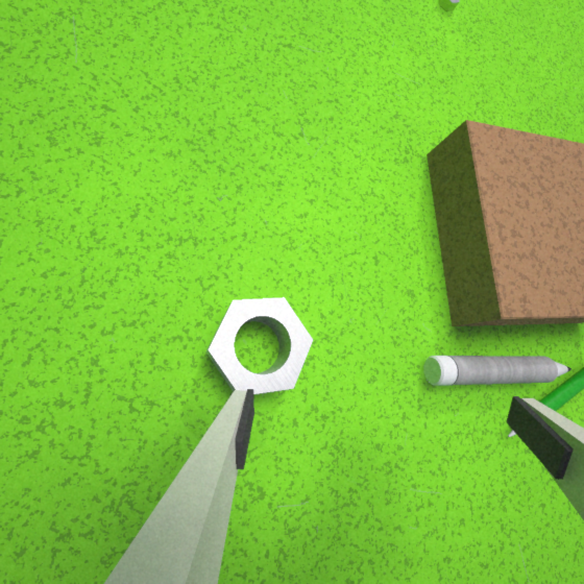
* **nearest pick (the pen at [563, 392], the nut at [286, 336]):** the nut
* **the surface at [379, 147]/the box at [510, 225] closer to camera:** the box at [510, 225]
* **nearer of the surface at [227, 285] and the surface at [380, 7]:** the surface at [227, 285]
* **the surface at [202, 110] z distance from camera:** 176 millimetres
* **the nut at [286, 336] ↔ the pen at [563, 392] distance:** 176 millimetres
